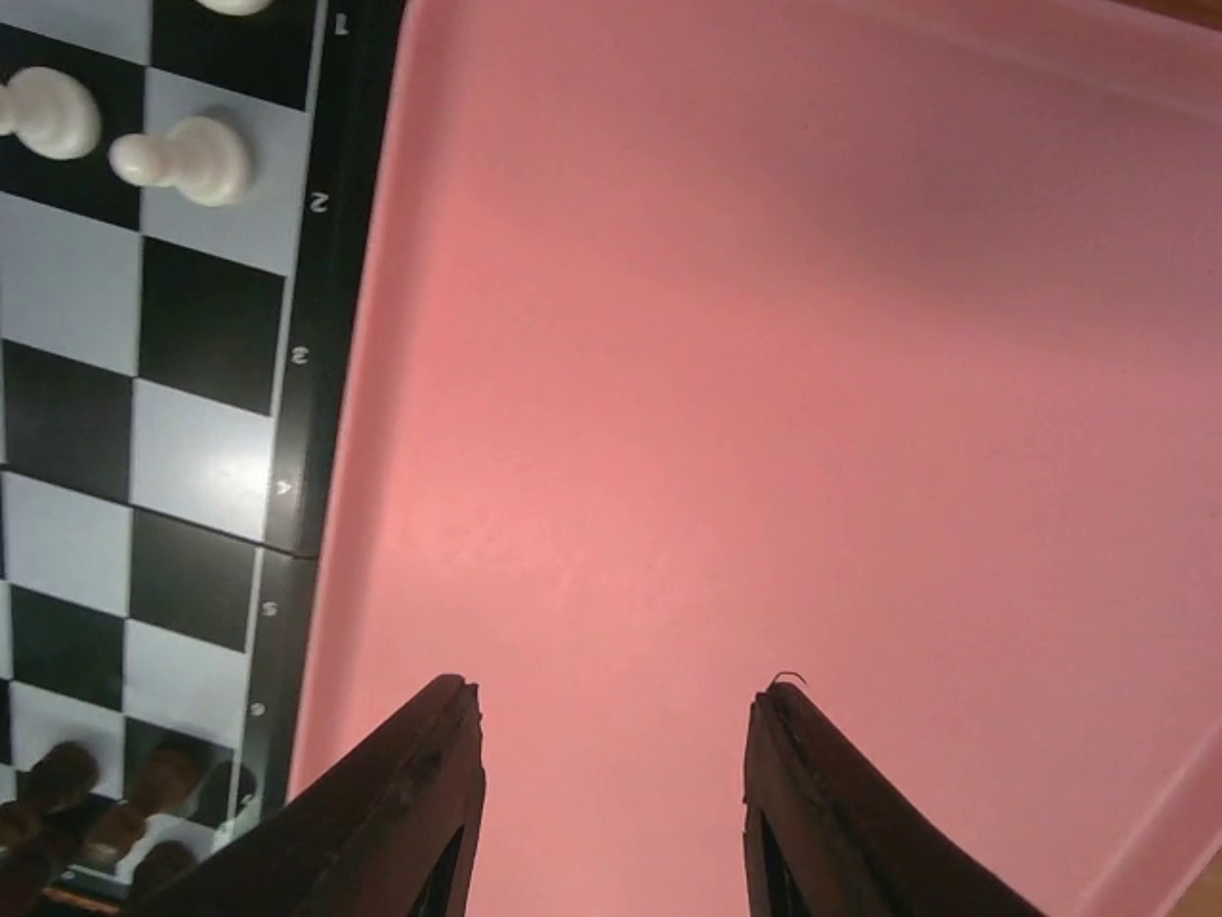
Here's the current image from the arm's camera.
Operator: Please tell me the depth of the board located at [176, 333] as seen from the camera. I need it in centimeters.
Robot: 16
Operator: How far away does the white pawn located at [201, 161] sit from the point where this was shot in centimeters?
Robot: 14
